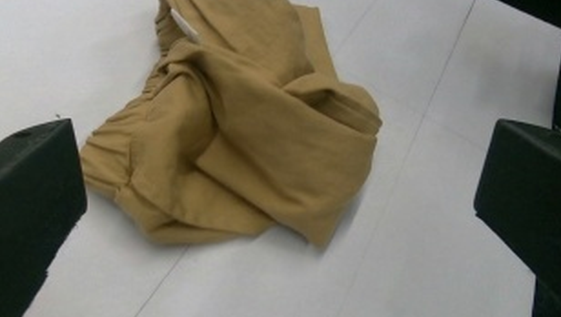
> Compare the surface at x=6, y=246 with the surface at x=463, y=250: which one is closer to the camera?
surface at x=6, y=246
> What's the camera depth reading for the surface at x=130, y=53 in centimetres? Digits only.
29.8
> Report the depth value at the surface at x=452, y=230. Report lengths in centimetres. Digits only.
27.8
